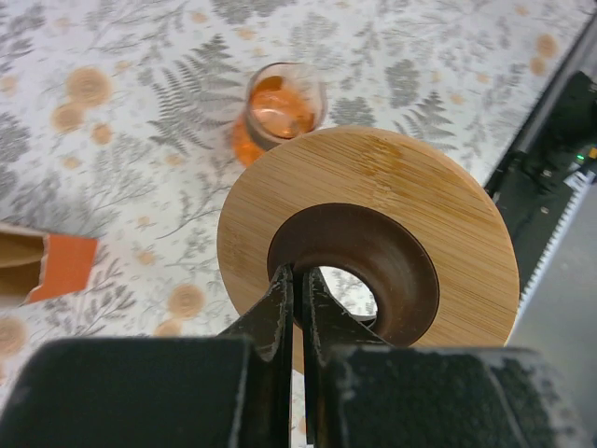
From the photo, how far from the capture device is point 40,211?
38.8 cm

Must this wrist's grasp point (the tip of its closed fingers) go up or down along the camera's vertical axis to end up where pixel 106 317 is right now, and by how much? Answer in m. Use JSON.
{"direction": "down", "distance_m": 0.082}

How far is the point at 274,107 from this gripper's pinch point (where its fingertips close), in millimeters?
277

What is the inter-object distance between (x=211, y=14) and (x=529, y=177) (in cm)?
49.3

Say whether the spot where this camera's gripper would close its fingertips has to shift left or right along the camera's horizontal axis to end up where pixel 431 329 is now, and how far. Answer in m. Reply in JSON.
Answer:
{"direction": "right", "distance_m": 0.049}

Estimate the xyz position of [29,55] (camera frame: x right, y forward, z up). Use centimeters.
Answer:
(-30.0, 39.6, 18.5)

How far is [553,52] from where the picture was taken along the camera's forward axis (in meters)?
0.568

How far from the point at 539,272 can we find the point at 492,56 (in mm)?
326

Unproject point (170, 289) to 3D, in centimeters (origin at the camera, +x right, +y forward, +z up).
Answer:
(-15.2, 41.3, -7.3)

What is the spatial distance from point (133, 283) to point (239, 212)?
0.312m

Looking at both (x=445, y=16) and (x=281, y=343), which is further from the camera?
(x=445, y=16)

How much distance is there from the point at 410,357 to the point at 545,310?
2.004 feet

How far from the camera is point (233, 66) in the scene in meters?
0.448

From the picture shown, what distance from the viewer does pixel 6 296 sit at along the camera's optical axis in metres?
0.278

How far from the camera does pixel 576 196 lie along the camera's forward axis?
0.555 meters

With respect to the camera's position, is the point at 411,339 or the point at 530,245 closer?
the point at 411,339

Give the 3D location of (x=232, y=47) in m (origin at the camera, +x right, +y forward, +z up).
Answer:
(-0.088, 0.449, 0.220)

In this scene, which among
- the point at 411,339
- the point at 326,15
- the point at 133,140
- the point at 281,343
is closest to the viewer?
the point at 281,343

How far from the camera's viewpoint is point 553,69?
22.29 inches

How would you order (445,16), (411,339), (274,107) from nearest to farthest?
(411,339), (274,107), (445,16)

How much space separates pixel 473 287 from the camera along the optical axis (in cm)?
12.6

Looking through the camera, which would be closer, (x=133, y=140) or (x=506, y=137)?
(x=133, y=140)

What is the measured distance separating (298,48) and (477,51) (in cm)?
27.3

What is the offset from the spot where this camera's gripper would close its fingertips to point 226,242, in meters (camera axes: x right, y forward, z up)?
(-0.031, 0.006, 0.012)

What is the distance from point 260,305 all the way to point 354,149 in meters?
0.060

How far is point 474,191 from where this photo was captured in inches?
4.58

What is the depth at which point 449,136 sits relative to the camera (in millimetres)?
512
